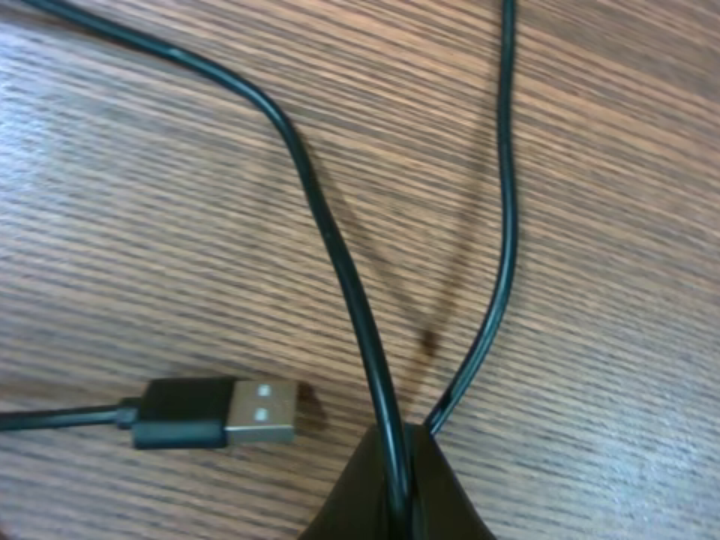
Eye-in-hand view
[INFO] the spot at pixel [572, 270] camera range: 0.11 metres
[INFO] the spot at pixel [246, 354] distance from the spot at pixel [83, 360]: 0.03 metres
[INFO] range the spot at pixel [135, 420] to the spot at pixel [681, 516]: 0.12 metres
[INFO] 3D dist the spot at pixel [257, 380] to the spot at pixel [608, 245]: 0.09 metres
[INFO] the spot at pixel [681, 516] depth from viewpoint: 0.11 metres
